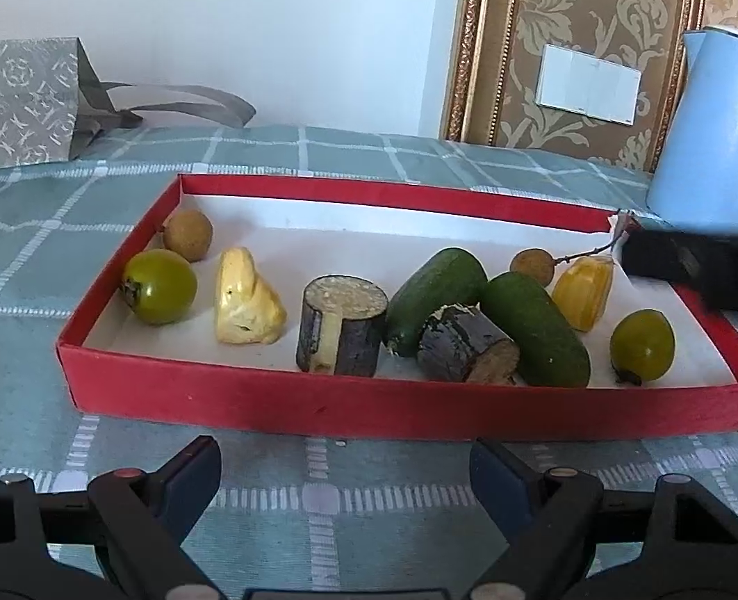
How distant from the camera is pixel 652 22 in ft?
2.044

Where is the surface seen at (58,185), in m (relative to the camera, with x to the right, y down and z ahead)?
(-0.255, -0.098, 0.369)

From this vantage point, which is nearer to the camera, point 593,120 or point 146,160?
point 146,160

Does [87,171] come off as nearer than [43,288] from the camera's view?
No

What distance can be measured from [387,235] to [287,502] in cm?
21.1

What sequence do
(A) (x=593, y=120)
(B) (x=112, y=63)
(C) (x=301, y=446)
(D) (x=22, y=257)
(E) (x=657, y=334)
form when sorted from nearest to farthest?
(C) (x=301, y=446)
(E) (x=657, y=334)
(D) (x=22, y=257)
(B) (x=112, y=63)
(A) (x=593, y=120)

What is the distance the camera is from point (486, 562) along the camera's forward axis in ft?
0.498

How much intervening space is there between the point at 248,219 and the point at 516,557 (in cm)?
29.4

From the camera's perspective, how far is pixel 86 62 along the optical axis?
0.396 meters

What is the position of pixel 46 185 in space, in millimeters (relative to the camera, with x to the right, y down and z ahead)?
(-268, -99, 369)

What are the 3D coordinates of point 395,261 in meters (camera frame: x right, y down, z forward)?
(0.016, -0.023, 0.311)

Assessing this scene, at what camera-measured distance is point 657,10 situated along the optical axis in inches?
24.13

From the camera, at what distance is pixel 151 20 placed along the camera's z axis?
609 mm

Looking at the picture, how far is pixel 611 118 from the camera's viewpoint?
2.280 feet

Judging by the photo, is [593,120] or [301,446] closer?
[301,446]

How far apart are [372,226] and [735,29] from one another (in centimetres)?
44.1

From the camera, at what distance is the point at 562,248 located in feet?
1.159

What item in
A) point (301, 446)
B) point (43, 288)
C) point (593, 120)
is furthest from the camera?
point (593, 120)

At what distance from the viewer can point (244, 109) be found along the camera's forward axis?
54.6cm

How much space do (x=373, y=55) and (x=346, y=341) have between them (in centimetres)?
61.6

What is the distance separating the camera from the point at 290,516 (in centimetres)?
15.9

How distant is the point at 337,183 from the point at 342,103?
1.458ft

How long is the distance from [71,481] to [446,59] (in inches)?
25.68
